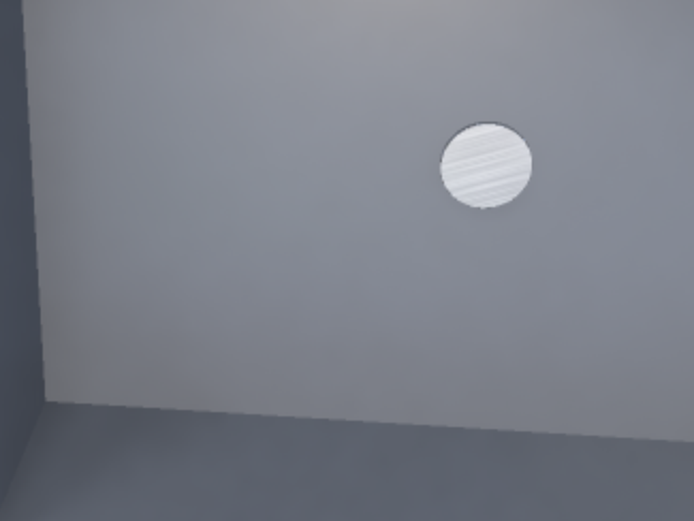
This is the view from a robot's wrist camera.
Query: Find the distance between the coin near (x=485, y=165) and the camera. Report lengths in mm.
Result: Estimated at 273 mm.
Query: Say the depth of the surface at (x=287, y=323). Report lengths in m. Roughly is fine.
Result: Around 0.30 m.
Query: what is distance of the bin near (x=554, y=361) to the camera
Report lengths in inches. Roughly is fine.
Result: 12 in.
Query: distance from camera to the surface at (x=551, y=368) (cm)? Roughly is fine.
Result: Somewhere near 30 cm.
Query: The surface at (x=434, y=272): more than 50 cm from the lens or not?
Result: no
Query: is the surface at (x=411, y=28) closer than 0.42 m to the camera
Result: yes
